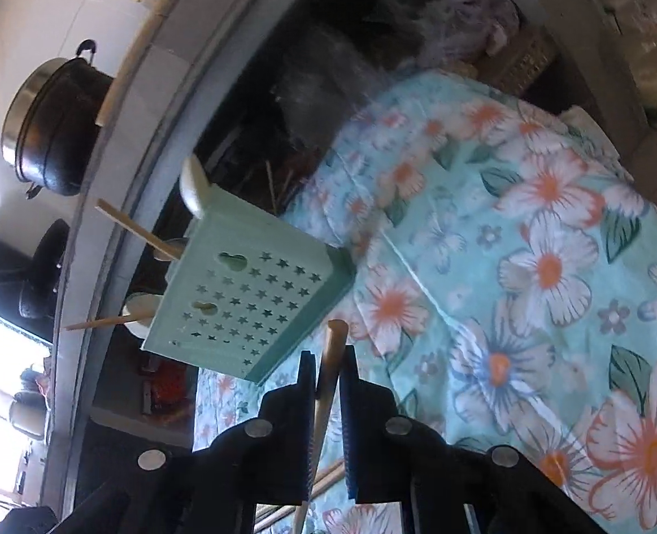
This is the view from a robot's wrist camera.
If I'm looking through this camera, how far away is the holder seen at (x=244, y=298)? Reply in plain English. I'd estimate 299 mm.
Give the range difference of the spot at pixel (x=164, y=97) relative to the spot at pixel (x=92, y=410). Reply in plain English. About -471 mm.
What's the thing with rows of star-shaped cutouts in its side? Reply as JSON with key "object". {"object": "utensil holder"}
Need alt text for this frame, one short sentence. A black gripper holds a wooden stick over a flowered cloth in a cluttered kitchen.
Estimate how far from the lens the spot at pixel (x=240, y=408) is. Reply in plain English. About 372 mm from the camera.
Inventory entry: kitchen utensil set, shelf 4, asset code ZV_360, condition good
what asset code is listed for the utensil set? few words ZV_360
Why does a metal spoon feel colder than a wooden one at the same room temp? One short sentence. Metal conducts heat away from your hand faster than wood does.
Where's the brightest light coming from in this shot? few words Lower left, overexposed
